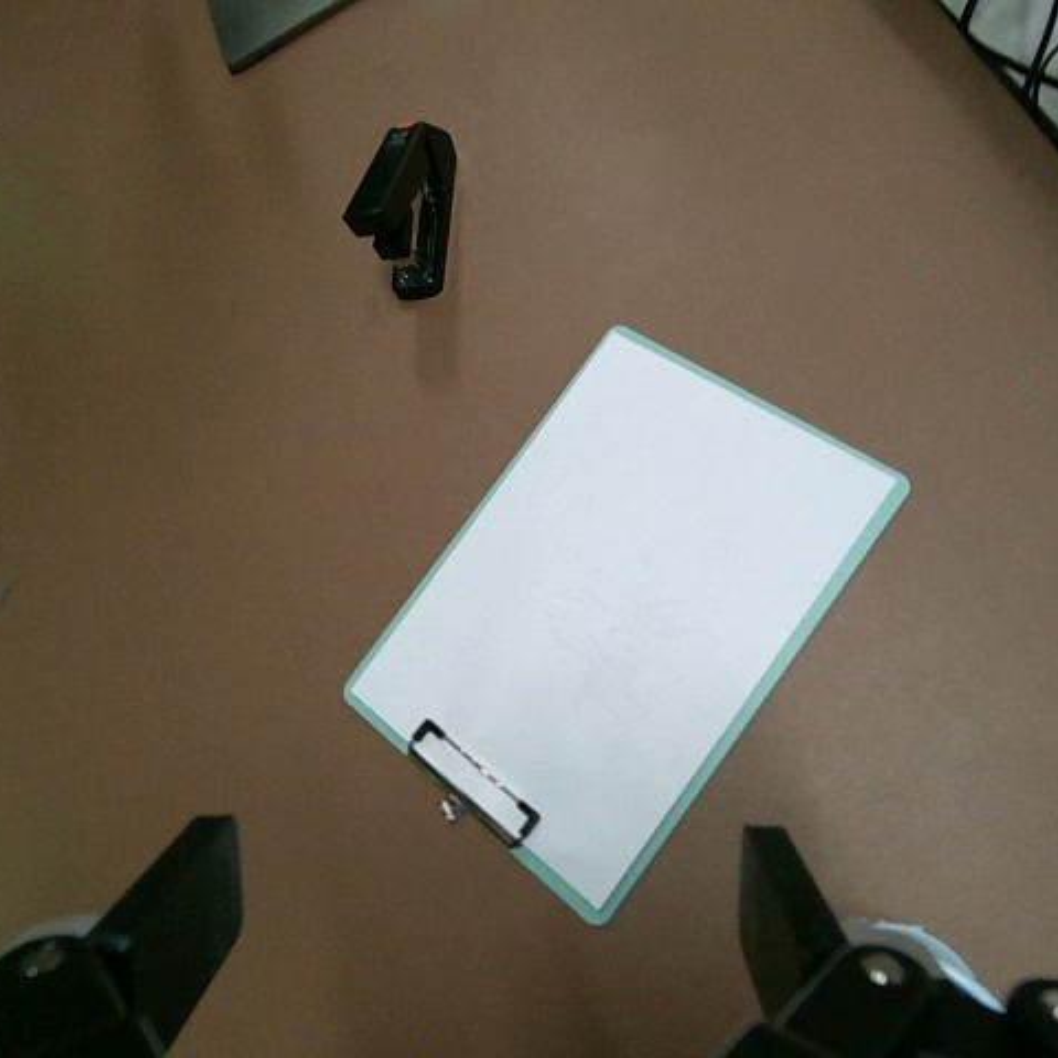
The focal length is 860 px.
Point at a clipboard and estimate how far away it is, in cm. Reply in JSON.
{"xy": [585, 651], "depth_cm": 51.7}
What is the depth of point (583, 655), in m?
0.52
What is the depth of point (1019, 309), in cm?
50.2
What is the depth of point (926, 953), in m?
0.40
